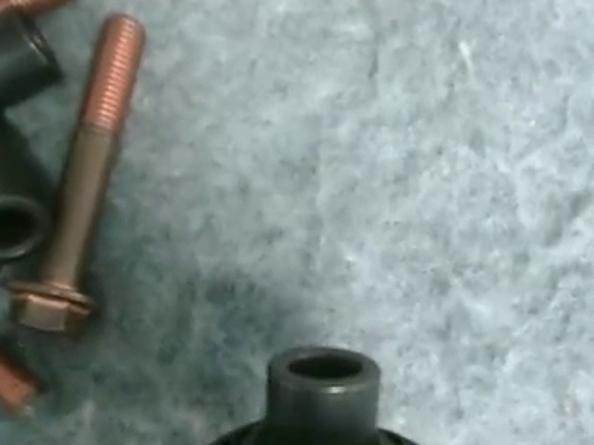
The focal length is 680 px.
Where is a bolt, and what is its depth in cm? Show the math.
Location: (52, 304)
Edge pixels: (45, 329), (104, 25)
Apparent span = √((104 - 45)² + (329 - 25)²) = 310 px
Real span ≈ 7.0 cm
Distance = focal length · real span / apparent span = 680 · 7.0 / 310 = 15.4 cm
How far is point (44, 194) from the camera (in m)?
0.158
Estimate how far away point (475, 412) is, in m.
0.149
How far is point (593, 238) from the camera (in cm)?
15.2
